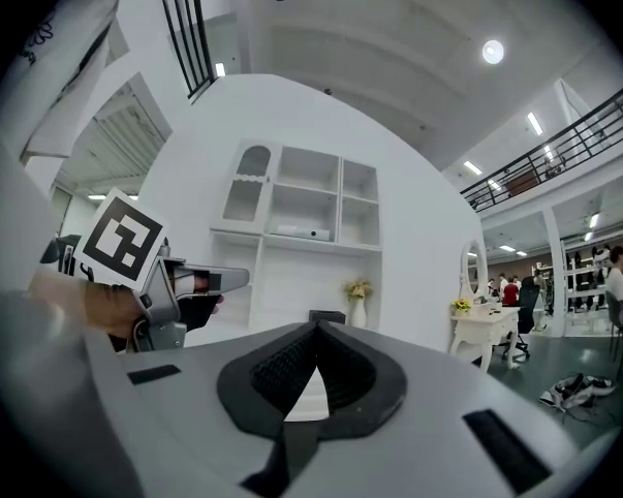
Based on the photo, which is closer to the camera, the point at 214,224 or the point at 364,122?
the point at 214,224

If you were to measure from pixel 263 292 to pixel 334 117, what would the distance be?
1893mm

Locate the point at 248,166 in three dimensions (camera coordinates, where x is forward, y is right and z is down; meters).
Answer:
(0.847, -0.384, -0.494)

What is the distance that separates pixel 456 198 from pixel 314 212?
189.9cm

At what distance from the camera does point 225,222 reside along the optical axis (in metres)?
0.760

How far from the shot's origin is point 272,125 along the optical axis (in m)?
1.258

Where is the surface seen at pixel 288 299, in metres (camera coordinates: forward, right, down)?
(0.980, -0.147, 0.322)

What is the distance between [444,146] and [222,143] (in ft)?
20.450

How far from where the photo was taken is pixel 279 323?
3.076 feet

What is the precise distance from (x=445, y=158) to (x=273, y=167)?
596.6 centimetres

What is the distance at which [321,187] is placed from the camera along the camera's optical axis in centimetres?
117.9

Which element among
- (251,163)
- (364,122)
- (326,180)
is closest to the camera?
(251,163)

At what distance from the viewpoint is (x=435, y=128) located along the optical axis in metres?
3.532

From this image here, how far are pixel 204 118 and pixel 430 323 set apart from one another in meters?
3.015

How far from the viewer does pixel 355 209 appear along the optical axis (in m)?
1.064

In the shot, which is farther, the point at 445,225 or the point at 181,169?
the point at 445,225

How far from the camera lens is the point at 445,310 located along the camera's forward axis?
3.768 ft

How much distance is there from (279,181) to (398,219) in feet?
3.389

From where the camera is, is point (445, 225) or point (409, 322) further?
point (445, 225)

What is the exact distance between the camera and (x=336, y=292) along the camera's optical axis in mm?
1034

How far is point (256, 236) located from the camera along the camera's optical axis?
2.571 feet

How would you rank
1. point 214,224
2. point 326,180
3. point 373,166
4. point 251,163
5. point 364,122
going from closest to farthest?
1. point 214,224
2. point 251,163
3. point 373,166
4. point 326,180
5. point 364,122

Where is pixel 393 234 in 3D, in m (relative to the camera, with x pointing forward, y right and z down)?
(1.189, 0.669, -0.121)
